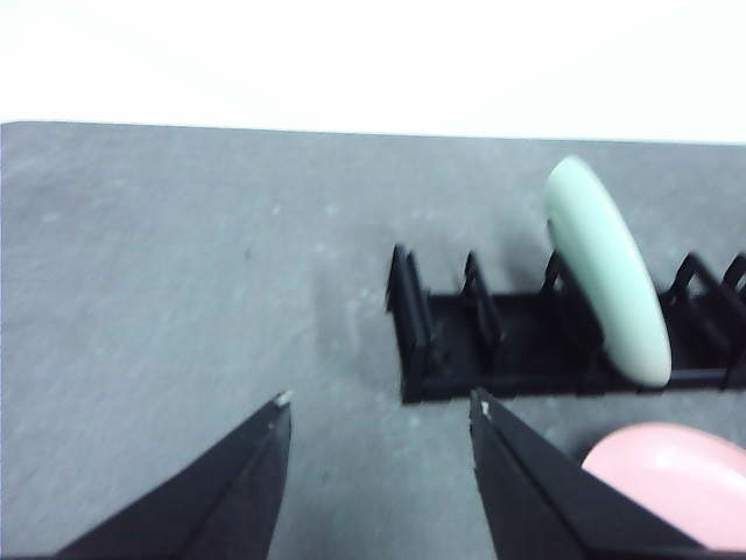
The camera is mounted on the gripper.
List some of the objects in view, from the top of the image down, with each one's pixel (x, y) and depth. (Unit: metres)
1. light green plate: [586, 228]; 0.379 m
2. black dish rack: [549, 341]; 0.496 m
3. pink plate: [692, 480]; 0.411 m

